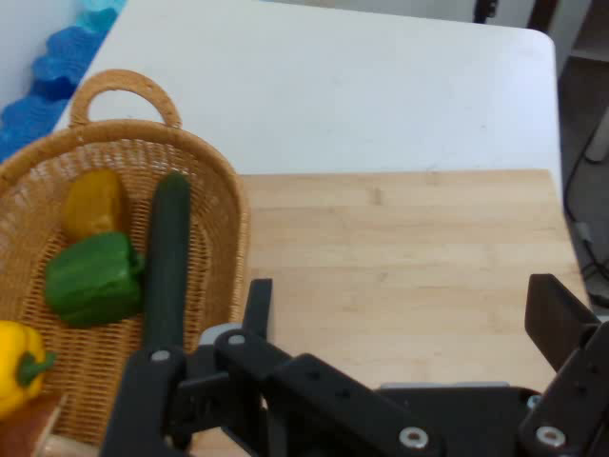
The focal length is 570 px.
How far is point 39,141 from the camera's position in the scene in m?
0.564

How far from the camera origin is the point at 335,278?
1.839 feet

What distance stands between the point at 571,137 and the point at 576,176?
0.165m

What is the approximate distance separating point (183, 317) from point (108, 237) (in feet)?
0.321

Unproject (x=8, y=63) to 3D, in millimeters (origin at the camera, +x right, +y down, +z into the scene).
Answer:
(-418, -232, 817)

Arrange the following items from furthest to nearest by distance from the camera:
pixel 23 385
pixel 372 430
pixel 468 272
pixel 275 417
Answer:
pixel 468 272
pixel 23 385
pixel 275 417
pixel 372 430

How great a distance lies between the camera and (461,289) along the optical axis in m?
0.552

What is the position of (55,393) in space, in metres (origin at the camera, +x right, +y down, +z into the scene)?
(-0.206, 0.137, 0.481)

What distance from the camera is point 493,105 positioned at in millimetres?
700

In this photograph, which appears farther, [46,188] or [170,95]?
[170,95]

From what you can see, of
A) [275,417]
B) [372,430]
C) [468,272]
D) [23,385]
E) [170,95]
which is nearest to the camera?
[372,430]

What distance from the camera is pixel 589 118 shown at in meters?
1.811

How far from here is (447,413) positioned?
110 mm

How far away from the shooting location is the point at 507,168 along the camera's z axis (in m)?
0.641

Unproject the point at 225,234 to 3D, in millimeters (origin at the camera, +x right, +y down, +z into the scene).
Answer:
(-79, 7, 566)

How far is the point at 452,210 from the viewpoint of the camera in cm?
60.2

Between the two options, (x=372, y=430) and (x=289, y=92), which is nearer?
(x=372, y=430)

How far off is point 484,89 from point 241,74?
305 millimetres

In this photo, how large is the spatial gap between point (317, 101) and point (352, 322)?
301mm

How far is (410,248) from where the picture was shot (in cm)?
57.7

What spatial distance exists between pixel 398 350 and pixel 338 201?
0.570 ft

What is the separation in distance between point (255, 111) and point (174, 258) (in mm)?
254

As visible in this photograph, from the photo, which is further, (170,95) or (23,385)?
(170,95)
